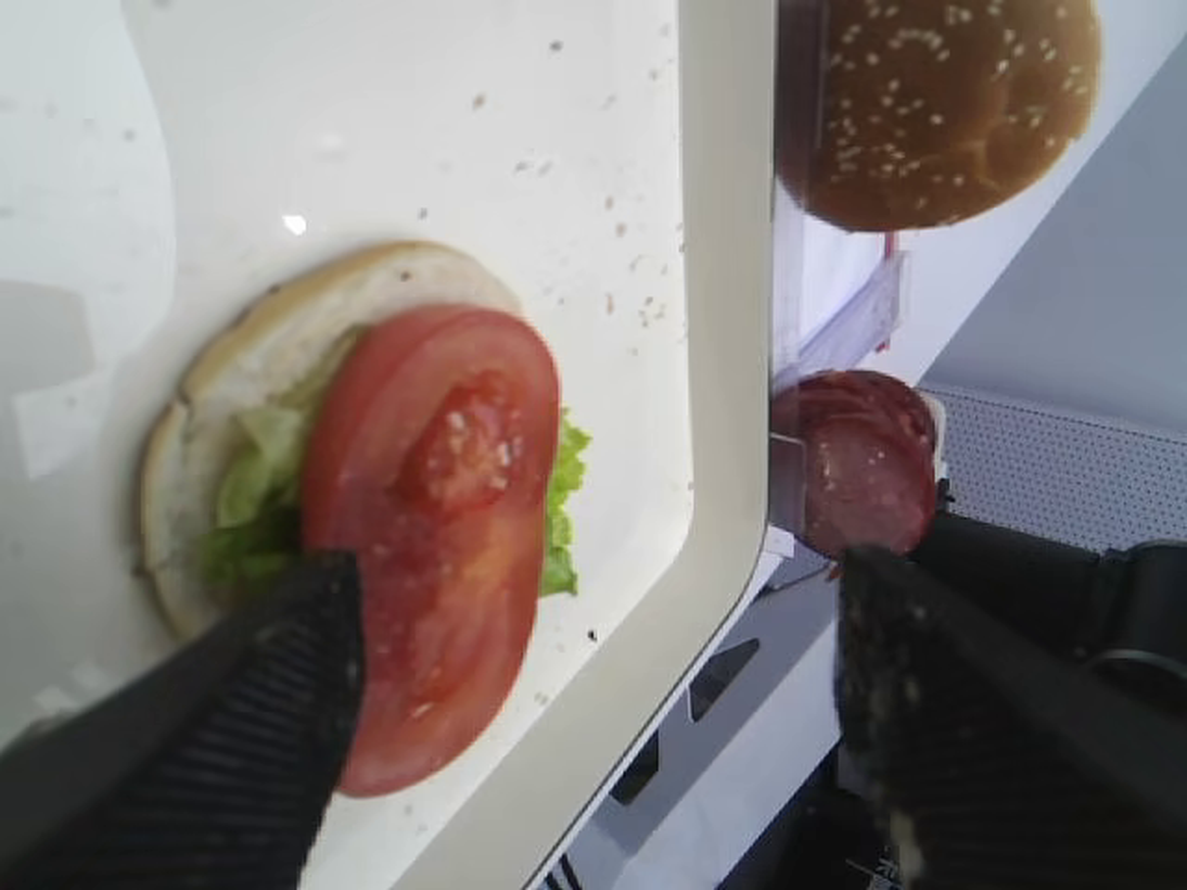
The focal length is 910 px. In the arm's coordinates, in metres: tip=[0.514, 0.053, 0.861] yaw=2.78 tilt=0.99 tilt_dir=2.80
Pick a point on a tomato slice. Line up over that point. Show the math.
Tomato slice: at (434, 434)
Going straight down, the gripper lands at: (354, 522)
Offset right in the picture ≈ 0.018 m
Offset up in the picture ≈ 0.009 m
Picture right, in the arm's axes = (cos(yaw), sin(yaw)) = (cos(2.78), sin(2.78)) = (-0.935, 0.354)
Picture up, in the arm's axes = (-sin(yaw), cos(yaw)) = (-0.354, -0.935)
Move = offset right · picture right + offset up · picture up = 0.018 · (-0.935, 0.354) + 0.009 · (-0.354, -0.935) = (-0.020, -0.002) m
Goal = tip + move = (0.514, 0.053) + (-0.020, -0.002) = (0.494, 0.051) m
Distance to move = √((-0.020)² + (-0.002)²) = 0.02010 m
Lined up before the move (within 0.02 m)? 0.02010 ≥ 0.02, so no
